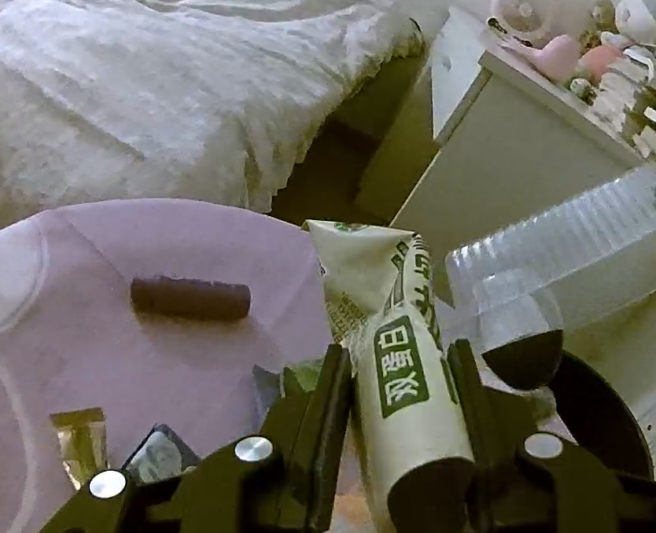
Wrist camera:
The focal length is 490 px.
nearer the camera? pixel (468, 209) or pixel (311, 359)

pixel (311, 359)

Where along the depth axis is pixel (114, 310), counting from the camera? Roughly is fine.

30 centimeters

For this image, is the camera closer to pixel (546, 9) or not, when compared with pixel (128, 150)? True or false?

false

between pixel (51, 266) and pixel (626, 370) which is further from camera

pixel (626, 370)

Length of the straight line joining pixel (546, 9) and pixel (626, 370)? Roughly is fine.

139 centimeters

Straight-line distance, pixel (128, 150) to pixel (468, 209)? Roughly is fine.

59 centimeters

